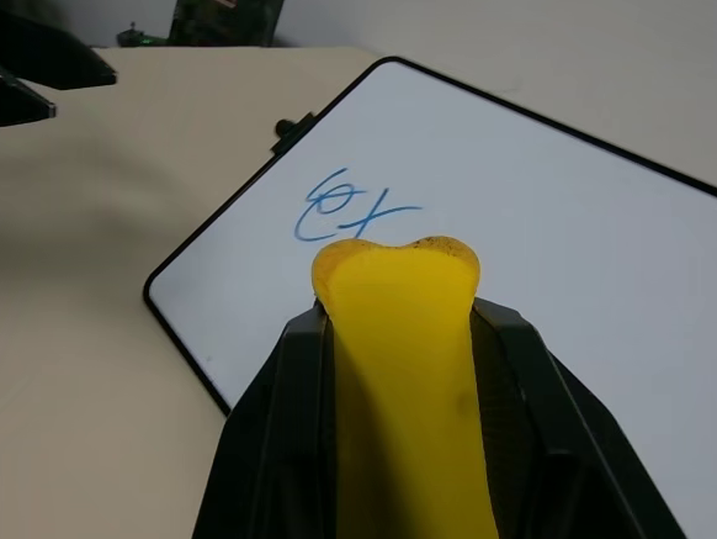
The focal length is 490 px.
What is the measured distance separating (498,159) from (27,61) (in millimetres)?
234

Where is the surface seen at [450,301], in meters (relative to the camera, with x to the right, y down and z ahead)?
(0.017, 0.006, 0.092)

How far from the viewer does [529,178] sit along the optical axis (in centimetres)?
22.2

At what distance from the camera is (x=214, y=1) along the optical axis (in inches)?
31.86

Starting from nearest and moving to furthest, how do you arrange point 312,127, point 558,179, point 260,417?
point 260,417
point 558,179
point 312,127

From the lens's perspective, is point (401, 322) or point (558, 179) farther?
point (558, 179)

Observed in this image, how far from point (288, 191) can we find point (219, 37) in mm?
704

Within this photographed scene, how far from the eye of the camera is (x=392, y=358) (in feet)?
0.289

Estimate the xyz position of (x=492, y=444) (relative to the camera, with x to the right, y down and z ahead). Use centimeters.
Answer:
(2.2, 2.9, 8.0)

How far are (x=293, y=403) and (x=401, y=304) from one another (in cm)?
3.2

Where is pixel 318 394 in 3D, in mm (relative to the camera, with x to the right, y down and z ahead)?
(-6, 18, 69)

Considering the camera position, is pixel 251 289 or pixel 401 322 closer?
pixel 401 322

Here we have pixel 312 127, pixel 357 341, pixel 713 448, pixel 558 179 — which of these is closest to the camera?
pixel 357 341

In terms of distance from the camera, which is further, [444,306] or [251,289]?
[251,289]

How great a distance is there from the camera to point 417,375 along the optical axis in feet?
0.287

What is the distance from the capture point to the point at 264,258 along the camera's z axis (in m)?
0.245

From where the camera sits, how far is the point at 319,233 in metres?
0.242

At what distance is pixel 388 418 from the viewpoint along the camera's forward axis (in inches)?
3.36

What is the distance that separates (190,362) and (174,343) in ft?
0.051

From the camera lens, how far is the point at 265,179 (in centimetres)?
27.1

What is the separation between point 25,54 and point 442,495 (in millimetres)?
274

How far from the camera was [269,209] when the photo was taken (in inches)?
10.23

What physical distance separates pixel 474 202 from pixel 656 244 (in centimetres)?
7.4
